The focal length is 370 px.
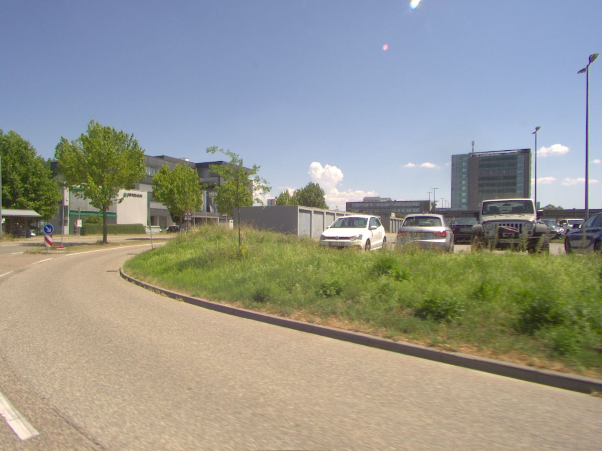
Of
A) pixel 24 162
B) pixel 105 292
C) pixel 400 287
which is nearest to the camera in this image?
pixel 400 287

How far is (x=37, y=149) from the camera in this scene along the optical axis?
4035 centimetres

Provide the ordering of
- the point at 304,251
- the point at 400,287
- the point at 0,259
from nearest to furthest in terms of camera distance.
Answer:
the point at 400,287 → the point at 304,251 → the point at 0,259

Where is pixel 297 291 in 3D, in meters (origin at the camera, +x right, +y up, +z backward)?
(-0.08, -1.33, -7.73)

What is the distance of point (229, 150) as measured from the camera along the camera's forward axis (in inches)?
495

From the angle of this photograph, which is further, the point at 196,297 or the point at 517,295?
the point at 196,297

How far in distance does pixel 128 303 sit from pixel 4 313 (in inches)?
87.1

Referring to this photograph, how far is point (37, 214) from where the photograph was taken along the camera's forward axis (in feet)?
120

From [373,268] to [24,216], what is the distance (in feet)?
149

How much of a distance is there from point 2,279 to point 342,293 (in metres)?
11.4

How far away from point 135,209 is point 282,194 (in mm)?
26858

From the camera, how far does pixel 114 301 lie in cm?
832

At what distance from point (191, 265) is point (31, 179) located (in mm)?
36996

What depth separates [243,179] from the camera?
12.1 m

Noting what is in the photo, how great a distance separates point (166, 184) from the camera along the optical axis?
42.5 metres

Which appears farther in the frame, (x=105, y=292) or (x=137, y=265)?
(x=137, y=265)

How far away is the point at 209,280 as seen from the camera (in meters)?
9.71

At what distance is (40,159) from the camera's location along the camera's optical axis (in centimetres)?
3966

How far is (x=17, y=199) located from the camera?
3739 cm

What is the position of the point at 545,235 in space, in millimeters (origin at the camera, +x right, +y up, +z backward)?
(6599, -276, -10208)

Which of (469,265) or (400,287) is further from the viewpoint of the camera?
(469,265)

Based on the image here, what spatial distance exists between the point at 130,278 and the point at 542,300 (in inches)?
449

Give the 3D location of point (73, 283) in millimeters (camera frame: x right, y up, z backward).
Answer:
(-6989, -1717, -11111)
